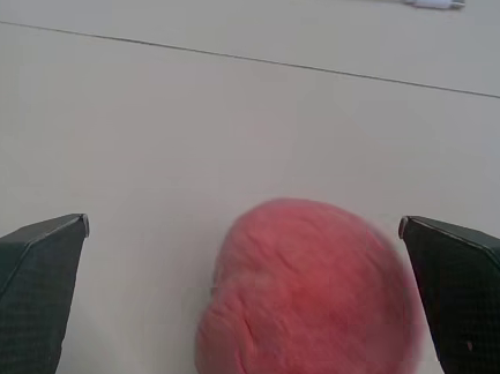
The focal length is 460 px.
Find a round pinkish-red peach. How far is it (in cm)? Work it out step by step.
Position in the image: (311, 316)
Edges: (211, 295), (418, 349)
Span in the image = sqrt((418 - 211)^2 + (349 - 295)^2) = 214 px
Real span ≈ 4.6 cm
Depth = focal length * real span / span in the image = 460 * 4.6 / 214 = 9.9 cm
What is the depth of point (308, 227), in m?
0.110
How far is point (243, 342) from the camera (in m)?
0.097
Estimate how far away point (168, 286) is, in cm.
14.0
